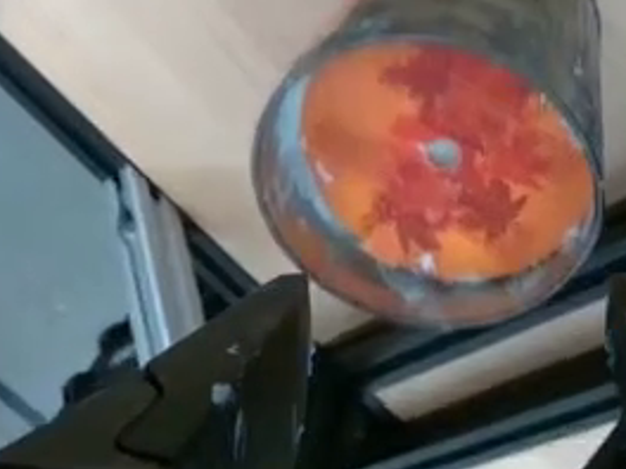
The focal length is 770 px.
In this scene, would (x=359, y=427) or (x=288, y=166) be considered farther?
(x=359, y=427)

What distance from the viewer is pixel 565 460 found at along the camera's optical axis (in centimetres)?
32.8

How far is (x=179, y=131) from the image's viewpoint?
287mm

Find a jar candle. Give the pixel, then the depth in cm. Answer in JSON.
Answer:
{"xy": [435, 119], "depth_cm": 15.4}

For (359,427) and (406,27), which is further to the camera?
(359,427)

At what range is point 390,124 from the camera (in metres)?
0.158

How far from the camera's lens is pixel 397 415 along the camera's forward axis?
13.38 inches

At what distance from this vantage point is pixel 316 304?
1.062 feet

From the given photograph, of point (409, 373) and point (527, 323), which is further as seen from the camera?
point (409, 373)

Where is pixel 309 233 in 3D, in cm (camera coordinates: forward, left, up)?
(18.2, 0.0, 0.1)

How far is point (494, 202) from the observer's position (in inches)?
6.45

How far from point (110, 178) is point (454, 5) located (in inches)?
7.74

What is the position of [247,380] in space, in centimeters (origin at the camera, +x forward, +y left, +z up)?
(7.7, 0.6, -1.4)

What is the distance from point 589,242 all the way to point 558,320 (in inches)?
4.96

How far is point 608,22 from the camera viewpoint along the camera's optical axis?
0.212 meters

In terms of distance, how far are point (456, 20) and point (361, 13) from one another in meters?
0.021

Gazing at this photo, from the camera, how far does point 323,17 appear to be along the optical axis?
0.783 feet

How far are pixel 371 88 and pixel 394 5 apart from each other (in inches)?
0.72
